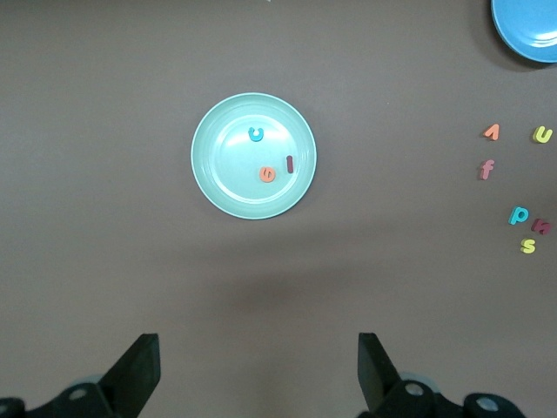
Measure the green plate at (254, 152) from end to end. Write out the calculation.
Real size ~ 19.7 cm
Endpoints: (253, 93), (253, 219)
Apparent size = 219 - 93 = 126 px
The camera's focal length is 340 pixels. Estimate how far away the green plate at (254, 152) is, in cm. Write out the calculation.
Depth = focal length * real size / apparent size = 340 * 19.7 / 126 = 53.2 cm
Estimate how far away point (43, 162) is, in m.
0.552
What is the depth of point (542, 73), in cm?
54.2
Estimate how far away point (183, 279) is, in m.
0.582
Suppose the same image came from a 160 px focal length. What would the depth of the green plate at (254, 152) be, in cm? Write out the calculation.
Depth = focal length * real size / apparent size = 160 * 19.7 / 126 = 25.0 cm
